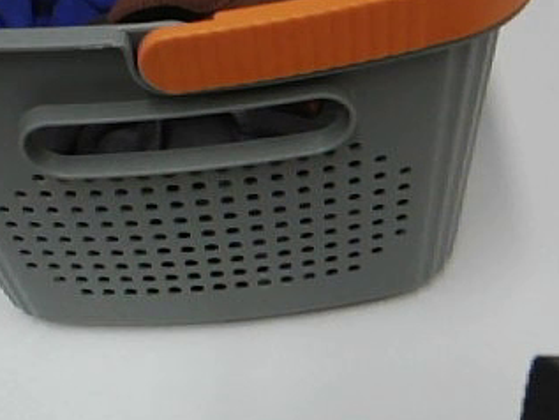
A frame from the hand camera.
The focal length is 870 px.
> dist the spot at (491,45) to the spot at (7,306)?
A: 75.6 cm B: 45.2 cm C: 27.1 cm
C
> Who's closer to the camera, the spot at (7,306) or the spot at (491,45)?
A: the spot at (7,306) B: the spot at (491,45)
B
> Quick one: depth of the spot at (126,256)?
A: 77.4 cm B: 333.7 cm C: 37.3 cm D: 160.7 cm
C
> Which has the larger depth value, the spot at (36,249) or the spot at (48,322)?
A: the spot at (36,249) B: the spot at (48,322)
B
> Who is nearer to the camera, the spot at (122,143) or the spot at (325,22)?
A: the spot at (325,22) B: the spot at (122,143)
A
